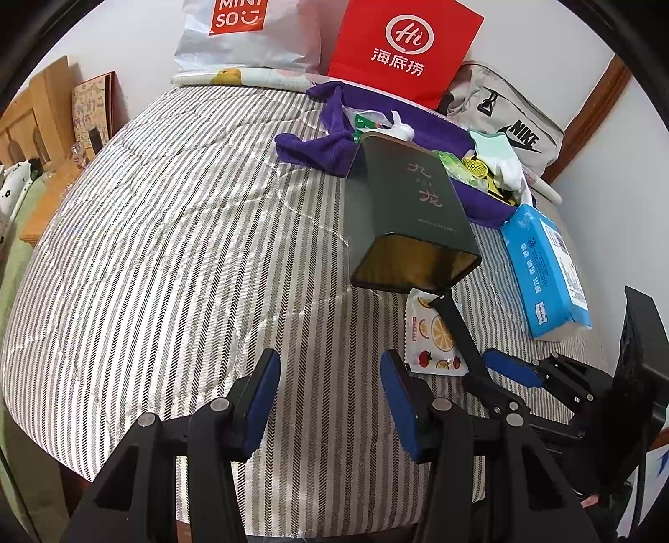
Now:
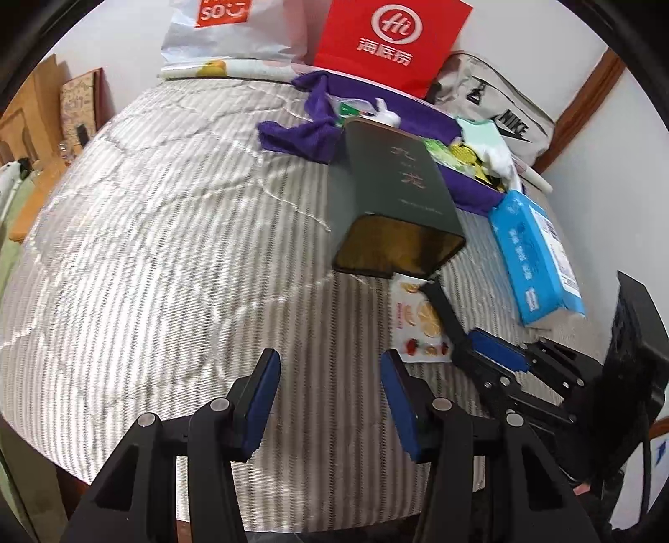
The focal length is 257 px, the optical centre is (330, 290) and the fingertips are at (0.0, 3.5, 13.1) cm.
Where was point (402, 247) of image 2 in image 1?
[418, 264]
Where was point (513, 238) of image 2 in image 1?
[524, 252]
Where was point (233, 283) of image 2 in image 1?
[253, 297]
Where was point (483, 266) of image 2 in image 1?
[494, 280]
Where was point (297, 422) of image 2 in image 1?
[317, 433]
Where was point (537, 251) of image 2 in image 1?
[547, 265]
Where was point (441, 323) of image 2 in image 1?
[453, 338]
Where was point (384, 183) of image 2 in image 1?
[403, 202]
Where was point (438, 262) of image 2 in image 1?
[452, 279]
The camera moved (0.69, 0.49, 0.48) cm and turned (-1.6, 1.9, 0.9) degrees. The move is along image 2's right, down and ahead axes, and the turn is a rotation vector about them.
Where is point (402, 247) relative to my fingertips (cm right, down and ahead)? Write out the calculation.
Same point in image 1: (418, 264)
Lens distortion: small
With the camera's turn undone = (418, 264) rotated by (1.6, -1.9, -0.9) degrees = (408, 256)
Parallax in y = 256 - 247 = 9 px, too small to triangulate
Depth: about 15.6 cm
Right of the camera: about 4.5 cm
Down from the camera: about -2.7 cm
Offset = (right, down, depth) - fingertips = (4.5, -2.7, 15.6) - (0.0, 3.5, 13.1) = (4.5, -6.2, 2.5) cm
Would closing now pinch that exact spot? no
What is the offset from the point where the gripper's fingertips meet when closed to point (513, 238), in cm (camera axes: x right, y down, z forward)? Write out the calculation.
Same point in image 1: (524, 252)
Lens distortion: too large to triangulate
Depth: about 23.8 cm
Right of the camera: about 21.1 cm
Down from the camera: about -6.0 cm
Offset = (right, down, depth) - fingertips = (21.1, -6.0, 23.8) - (0.0, 3.5, 13.1) = (21.1, -9.5, 10.7) cm
Would closing now pinch that exact spot? no
